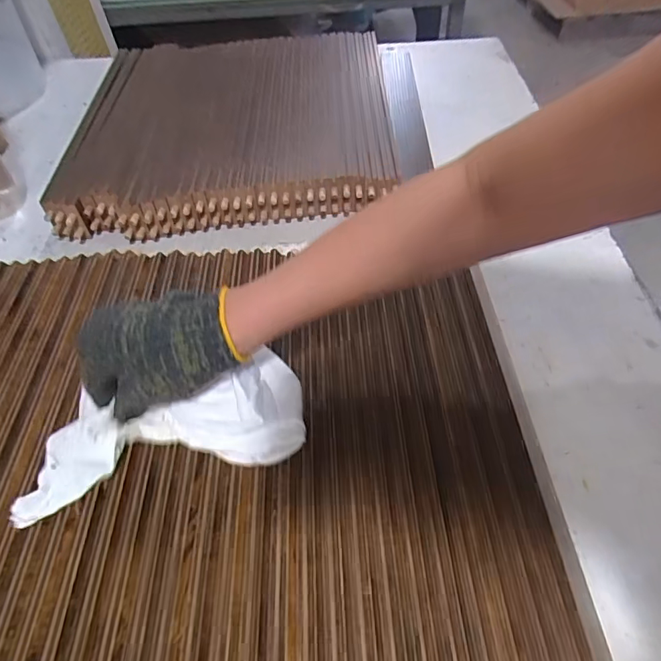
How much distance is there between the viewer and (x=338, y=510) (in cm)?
34.7

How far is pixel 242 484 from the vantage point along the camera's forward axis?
0.361 m

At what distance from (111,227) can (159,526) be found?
427 mm

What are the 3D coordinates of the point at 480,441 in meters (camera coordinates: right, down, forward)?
(0.118, 0.087, 0.381)

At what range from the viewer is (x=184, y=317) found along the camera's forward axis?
34.6 cm

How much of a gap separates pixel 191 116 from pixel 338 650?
68.9cm

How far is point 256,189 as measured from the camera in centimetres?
61.0

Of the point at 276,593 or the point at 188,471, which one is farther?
the point at 188,471

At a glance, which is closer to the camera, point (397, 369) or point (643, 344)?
point (397, 369)

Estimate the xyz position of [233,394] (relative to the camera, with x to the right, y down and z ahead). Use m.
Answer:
(-0.075, 0.049, 0.375)

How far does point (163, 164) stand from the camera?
646 mm

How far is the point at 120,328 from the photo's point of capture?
345mm

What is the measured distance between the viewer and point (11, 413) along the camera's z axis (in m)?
0.411

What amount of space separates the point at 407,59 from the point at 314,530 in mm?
896

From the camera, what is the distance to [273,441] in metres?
0.360

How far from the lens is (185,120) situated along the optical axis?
2.306 ft

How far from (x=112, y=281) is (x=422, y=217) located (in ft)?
1.135

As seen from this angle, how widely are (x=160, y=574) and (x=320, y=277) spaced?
228mm

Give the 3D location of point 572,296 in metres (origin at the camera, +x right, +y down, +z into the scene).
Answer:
(0.261, -0.037, 0.531)

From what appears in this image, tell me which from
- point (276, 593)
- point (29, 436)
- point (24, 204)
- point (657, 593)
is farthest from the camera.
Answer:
point (24, 204)

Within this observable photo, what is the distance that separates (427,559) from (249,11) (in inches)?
59.87

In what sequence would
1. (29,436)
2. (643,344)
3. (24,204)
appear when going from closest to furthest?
(29,436), (643,344), (24,204)

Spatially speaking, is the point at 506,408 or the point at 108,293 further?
the point at 108,293
